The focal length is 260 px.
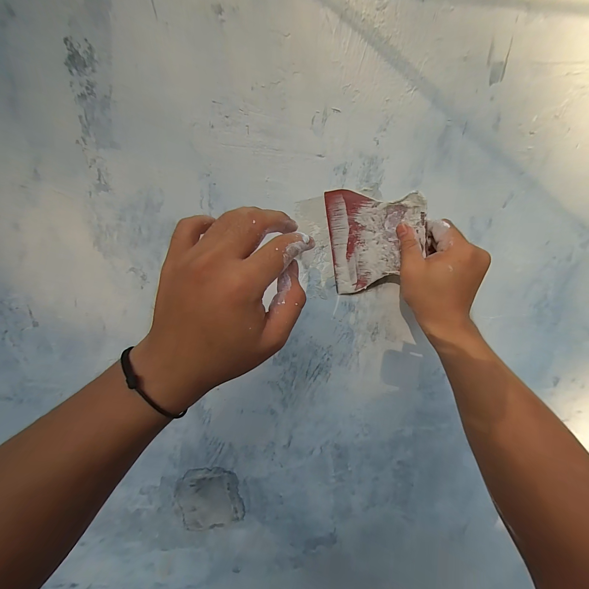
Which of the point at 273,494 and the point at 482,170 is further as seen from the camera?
the point at 273,494

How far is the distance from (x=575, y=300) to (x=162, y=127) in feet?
1.851

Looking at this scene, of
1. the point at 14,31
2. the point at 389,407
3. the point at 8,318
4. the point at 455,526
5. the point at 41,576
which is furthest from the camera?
the point at 455,526

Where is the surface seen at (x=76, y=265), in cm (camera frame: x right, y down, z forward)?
(-25.3, -3.4, 30.6)

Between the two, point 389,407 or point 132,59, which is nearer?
point 132,59

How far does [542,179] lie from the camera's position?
31.0 cm

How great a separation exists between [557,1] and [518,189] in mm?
169

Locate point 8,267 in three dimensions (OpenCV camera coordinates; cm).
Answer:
(-32.5, -3.0, 30.0)

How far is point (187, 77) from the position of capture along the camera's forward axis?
25.2 cm

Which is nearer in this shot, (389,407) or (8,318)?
(8,318)

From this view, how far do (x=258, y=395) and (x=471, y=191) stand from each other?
382 millimetres

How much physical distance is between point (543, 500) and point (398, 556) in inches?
21.46

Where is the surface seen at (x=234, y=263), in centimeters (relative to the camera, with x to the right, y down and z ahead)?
(-3.2, -1.7, 14.1)

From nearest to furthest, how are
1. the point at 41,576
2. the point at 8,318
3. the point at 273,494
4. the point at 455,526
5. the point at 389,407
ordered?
1. the point at 41,576
2. the point at 8,318
3. the point at 389,407
4. the point at 273,494
5. the point at 455,526

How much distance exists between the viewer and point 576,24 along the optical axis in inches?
10.20

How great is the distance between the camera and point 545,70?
10.69 inches

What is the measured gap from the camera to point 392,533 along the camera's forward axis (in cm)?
52.9

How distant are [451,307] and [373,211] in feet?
0.417

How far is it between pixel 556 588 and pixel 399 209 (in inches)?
12.37

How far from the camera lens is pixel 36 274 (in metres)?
0.308

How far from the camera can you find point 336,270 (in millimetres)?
327

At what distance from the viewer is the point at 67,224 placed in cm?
28.9

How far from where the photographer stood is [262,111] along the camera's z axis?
26.8 centimetres
